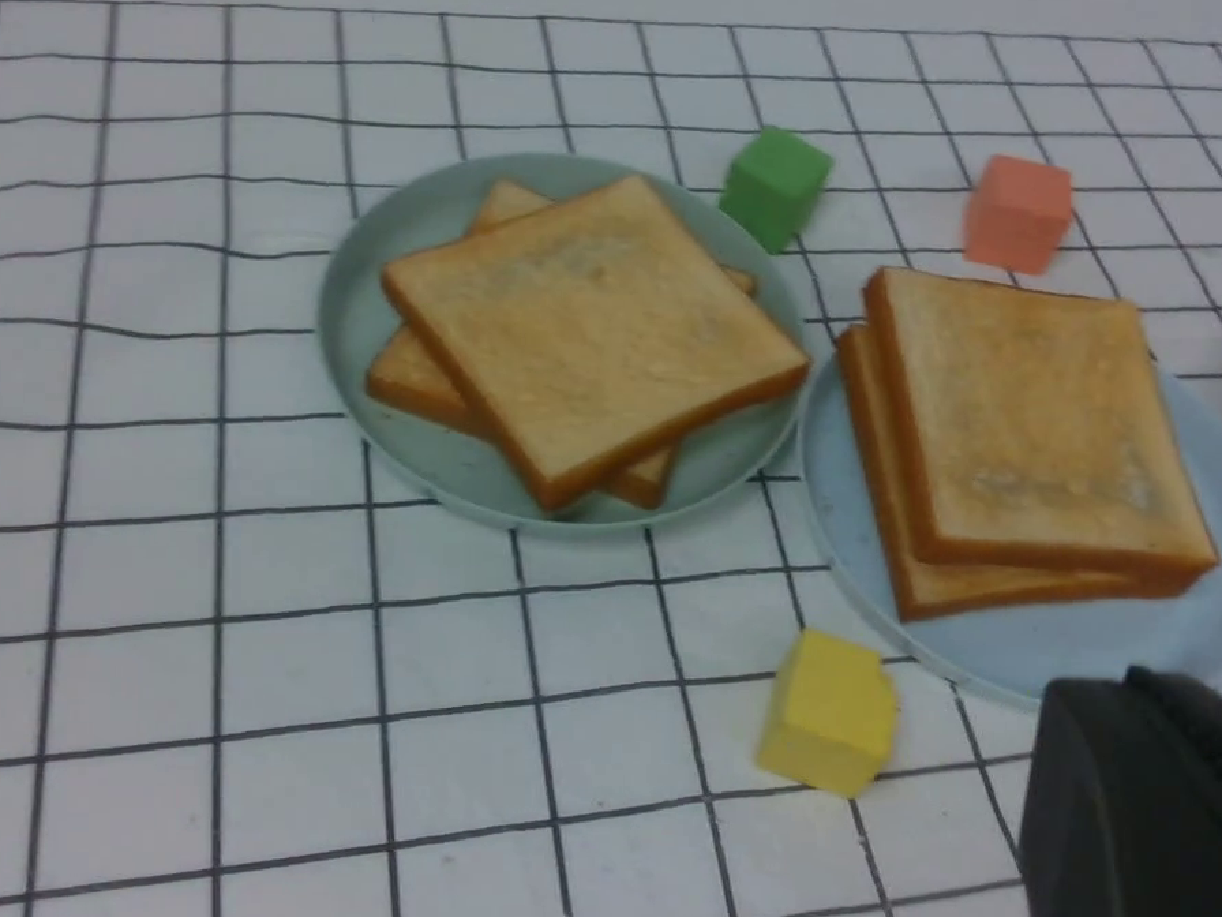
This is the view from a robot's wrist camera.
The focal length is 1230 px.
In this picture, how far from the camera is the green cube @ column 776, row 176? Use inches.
20.0
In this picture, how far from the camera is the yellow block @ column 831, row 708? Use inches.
14.7
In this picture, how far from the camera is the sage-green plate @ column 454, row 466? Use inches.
17.1
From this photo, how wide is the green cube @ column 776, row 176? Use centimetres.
4.0
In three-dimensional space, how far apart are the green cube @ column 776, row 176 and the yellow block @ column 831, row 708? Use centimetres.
23.6
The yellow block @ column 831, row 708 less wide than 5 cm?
Yes
